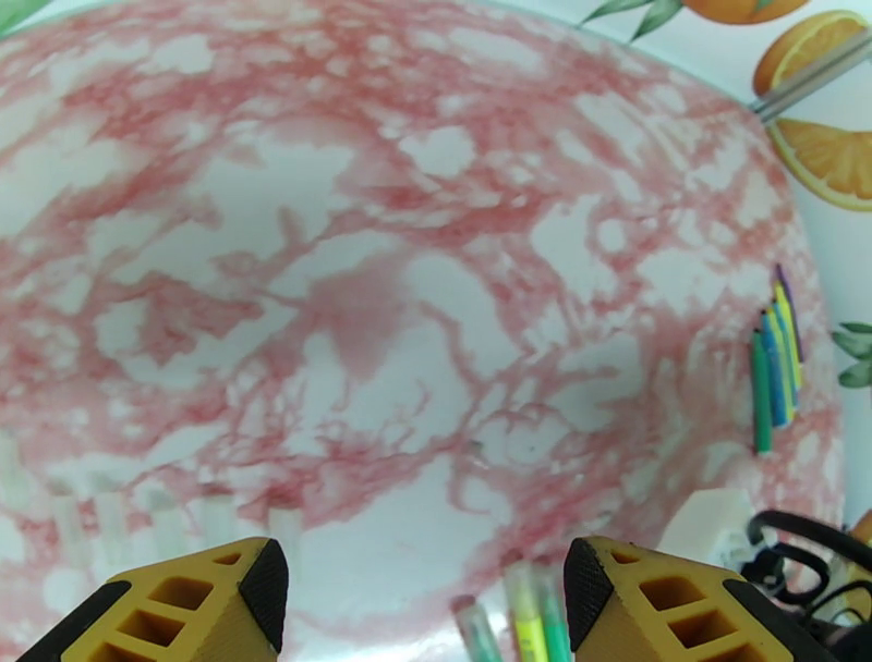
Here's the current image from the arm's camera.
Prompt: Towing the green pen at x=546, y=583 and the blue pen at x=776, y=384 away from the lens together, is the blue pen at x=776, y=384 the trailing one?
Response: no

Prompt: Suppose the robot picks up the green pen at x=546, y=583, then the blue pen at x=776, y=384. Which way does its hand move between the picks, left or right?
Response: right

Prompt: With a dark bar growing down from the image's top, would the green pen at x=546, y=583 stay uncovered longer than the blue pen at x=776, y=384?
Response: yes

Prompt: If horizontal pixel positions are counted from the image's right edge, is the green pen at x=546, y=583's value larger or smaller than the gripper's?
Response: smaller

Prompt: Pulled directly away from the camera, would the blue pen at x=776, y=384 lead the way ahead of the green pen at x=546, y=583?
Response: yes

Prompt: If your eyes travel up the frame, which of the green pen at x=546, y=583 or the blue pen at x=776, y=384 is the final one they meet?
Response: the blue pen

